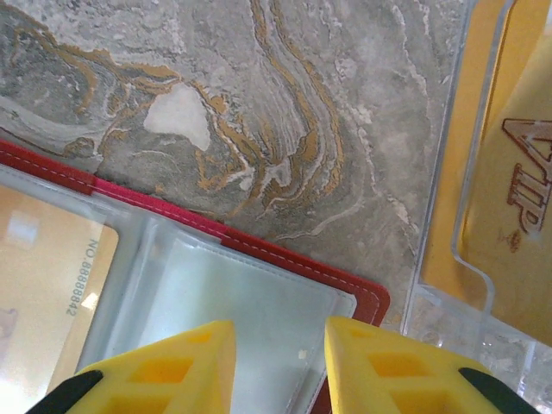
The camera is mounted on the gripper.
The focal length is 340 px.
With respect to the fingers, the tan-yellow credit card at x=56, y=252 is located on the left.
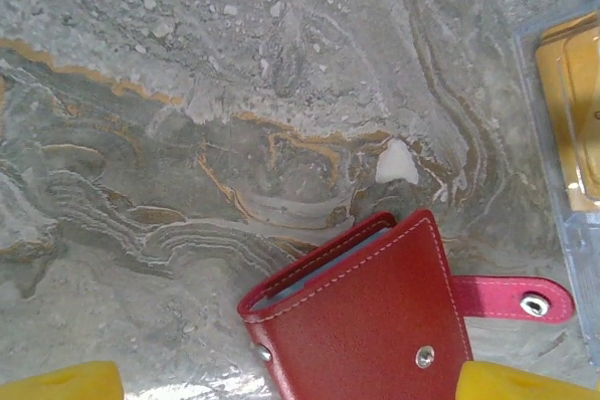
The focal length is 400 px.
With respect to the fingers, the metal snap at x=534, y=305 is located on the right.
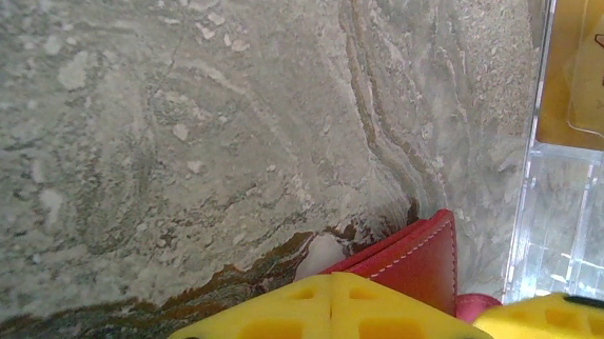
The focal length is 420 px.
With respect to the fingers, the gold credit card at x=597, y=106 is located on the right.
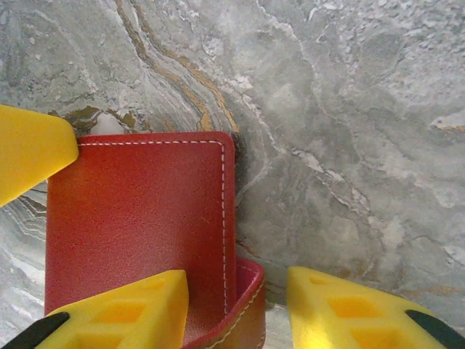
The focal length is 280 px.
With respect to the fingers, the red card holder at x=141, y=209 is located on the left.
